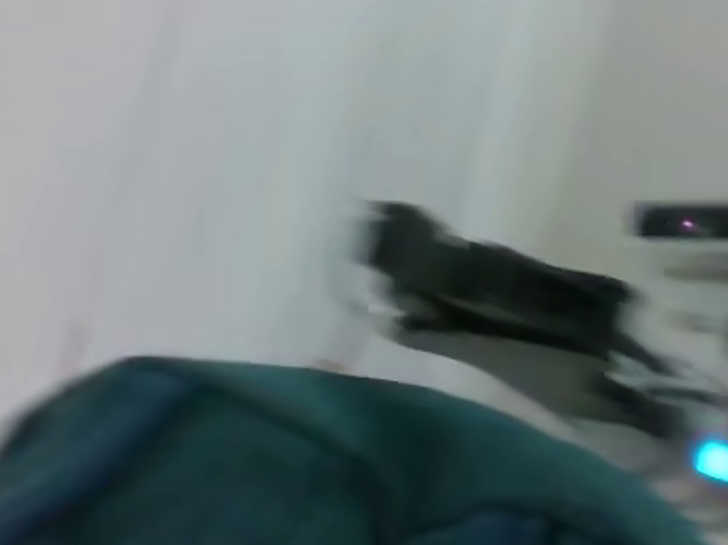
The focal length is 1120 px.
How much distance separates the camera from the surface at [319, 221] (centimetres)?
93.3 centimeters
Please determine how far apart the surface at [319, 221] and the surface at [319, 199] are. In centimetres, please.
2.1 centimeters
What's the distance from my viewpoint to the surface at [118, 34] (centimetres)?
63.2 centimeters
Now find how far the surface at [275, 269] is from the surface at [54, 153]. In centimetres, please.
29.6 centimeters
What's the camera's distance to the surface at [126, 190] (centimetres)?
68.4 centimeters
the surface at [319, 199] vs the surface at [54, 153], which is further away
The surface at [319, 199]
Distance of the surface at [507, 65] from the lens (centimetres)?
123.6 centimeters
